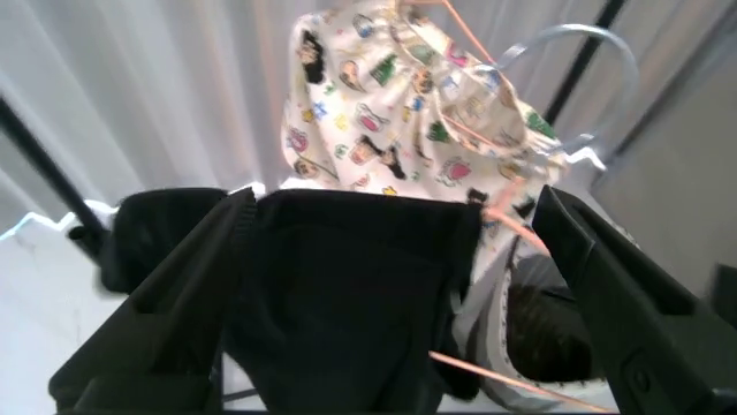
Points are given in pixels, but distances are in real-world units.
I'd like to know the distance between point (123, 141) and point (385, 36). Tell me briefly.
The distance from point (123, 141) to point (385, 36) is 945 millimeters.
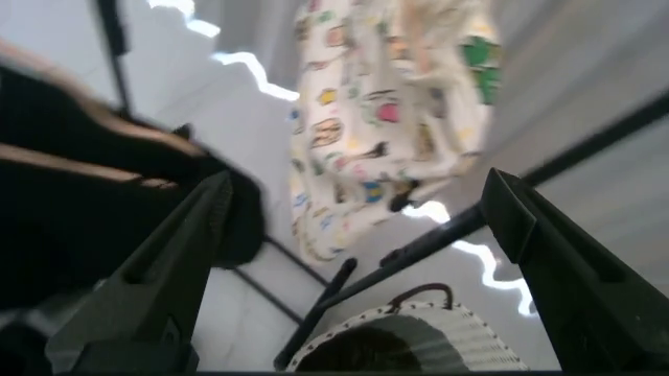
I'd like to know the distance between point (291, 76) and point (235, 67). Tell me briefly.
The distance from point (291, 76) to point (235, 67) is 231 millimeters.
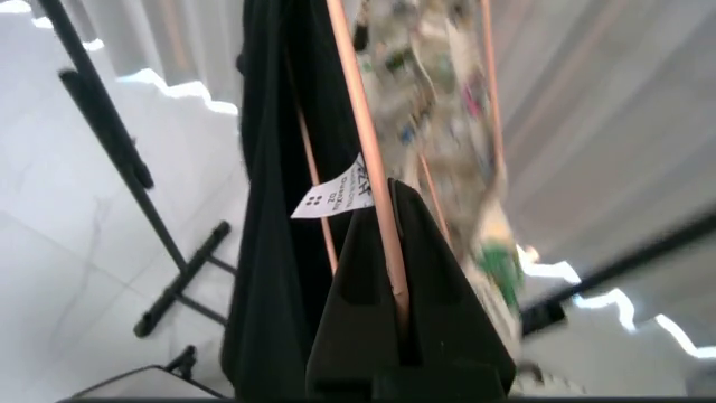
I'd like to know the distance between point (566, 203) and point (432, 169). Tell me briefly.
The distance from point (566, 203) to point (432, 169) is 848 millimeters.
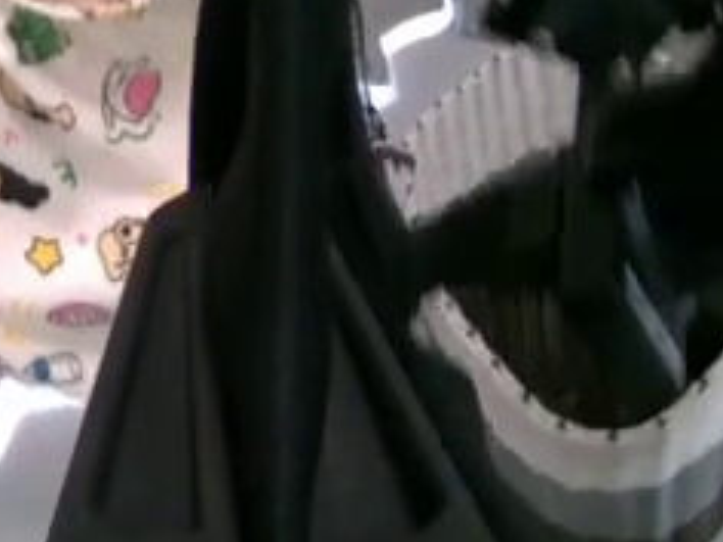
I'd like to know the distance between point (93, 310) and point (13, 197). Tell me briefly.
The distance from point (93, 310) to point (13, 197) is 88 millimeters.
